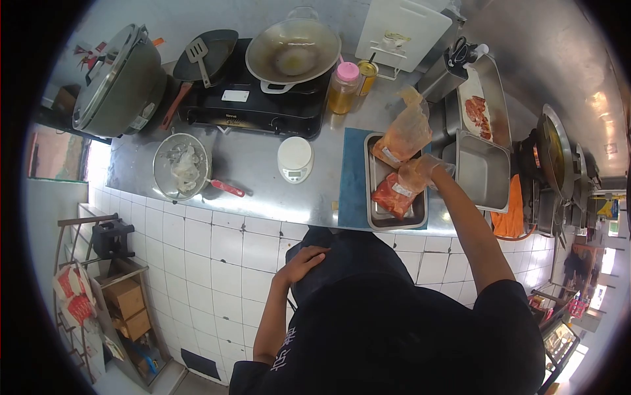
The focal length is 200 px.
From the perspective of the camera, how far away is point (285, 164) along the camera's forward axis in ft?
2.08

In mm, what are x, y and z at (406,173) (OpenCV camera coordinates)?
(220, -70, 591)

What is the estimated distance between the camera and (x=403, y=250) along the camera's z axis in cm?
152.9

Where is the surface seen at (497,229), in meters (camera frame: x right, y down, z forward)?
(0.778, 0.160, 0.721)

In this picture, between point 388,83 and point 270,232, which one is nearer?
point 388,83

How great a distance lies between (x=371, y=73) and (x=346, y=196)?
1.384 feet

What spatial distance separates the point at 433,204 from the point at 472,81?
674mm

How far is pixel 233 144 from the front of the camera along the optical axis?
2.171 ft

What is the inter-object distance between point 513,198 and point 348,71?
38.95 inches

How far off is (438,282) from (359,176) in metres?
1.48

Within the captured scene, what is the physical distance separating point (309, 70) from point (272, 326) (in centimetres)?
72.7

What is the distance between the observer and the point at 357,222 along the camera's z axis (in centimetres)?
65.7

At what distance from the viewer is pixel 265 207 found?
25.81 inches

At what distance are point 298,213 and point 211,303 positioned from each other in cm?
159.5

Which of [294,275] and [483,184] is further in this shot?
[483,184]

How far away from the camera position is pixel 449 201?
433 mm

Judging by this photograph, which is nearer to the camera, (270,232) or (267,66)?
(267,66)

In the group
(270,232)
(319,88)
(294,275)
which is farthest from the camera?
(270,232)

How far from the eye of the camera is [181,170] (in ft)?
1.62

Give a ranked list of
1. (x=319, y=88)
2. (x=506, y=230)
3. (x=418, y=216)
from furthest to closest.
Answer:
(x=506, y=230) > (x=418, y=216) > (x=319, y=88)

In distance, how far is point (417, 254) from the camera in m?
1.53

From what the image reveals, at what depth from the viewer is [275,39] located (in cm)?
47.1

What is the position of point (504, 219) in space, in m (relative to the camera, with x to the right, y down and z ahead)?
(0.832, 0.115, 0.719)
